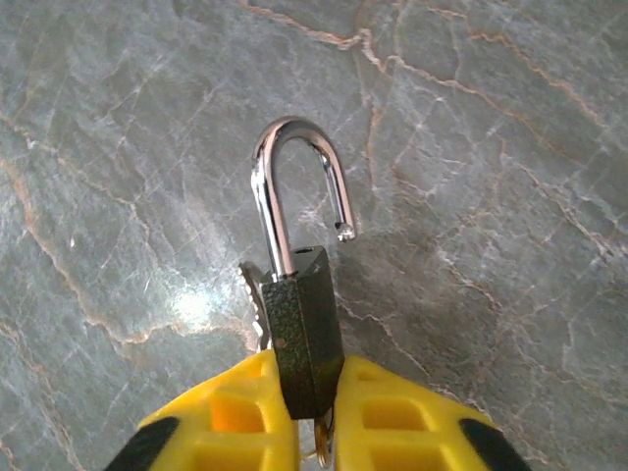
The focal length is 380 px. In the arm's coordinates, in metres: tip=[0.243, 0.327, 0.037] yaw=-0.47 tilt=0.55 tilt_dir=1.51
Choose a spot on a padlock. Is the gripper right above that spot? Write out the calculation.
Padlock: at (297, 287)
Going straight down, the gripper lands at: (334, 356)
Offset right in the picture ≈ 0.001 m
Offset up in the picture ≈ 0.024 m
Picture right, in the arm's axes = (cos(yaw), sin(yaw)) = (cos(-0.47), sin(-0.47)) = (0.892, -0.453)
Picture up, in the arm's axes = (-sin(yaw), cos(yaw)) = (0.453, 0.892)
Move = offset right × picture right + offset up × picture up = 0.001 × (0.892, -0.453) + 0.024 × (0.453, 0.892) = (0.012, 0.021) m
Target = tip + move = (0.243, 0.327) + (0.012, 0.021) = (0.255, 0.348) m
Distance to move = √(0.012² + 0.021²) = 0.024 m
Lined up (within 0.02 m)? 0.024 ≥ 0.02, so no
